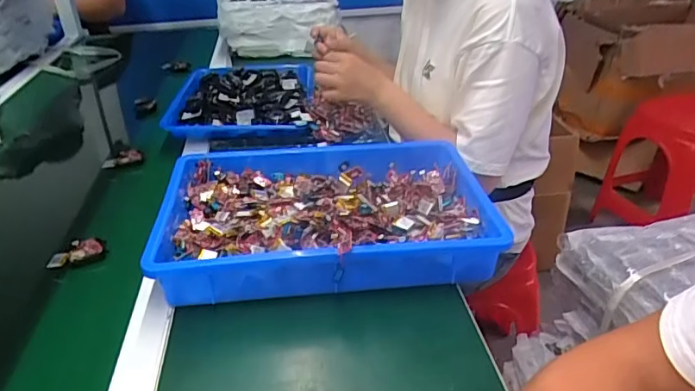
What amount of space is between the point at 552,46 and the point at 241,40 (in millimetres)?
770

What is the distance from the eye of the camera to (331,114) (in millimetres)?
881

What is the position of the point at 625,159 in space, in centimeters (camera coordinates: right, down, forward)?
(95.6, -12.3, 182.4)

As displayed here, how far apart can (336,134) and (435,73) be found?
19.1 centimetres

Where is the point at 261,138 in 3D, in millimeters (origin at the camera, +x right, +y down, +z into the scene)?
(-139, -93, 860)

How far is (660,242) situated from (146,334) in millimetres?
672

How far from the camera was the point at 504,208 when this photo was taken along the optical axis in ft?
3.085

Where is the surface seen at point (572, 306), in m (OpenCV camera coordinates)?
(0.339, 0.167, 0.801)

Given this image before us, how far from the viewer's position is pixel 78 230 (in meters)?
0.767

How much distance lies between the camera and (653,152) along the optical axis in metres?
1.851

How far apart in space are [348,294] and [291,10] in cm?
91.7

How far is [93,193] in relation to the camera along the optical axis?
779 mm

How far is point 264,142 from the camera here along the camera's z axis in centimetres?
86.4

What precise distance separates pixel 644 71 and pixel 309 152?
1466mm

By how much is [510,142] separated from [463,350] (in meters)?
0.427

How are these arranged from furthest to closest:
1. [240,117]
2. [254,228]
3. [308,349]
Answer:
[240,117]
[254,228]
[308,349]

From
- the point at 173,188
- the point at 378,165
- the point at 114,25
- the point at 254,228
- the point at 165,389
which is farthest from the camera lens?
the point at 114,25

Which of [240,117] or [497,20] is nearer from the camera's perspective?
[497,20]

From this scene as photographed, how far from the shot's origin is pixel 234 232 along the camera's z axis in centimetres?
56.5

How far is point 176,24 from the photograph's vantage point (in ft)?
6.879

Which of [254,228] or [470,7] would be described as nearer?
[254,228]

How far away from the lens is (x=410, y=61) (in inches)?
38.83

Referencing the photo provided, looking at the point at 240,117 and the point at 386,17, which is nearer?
the point at 240,117
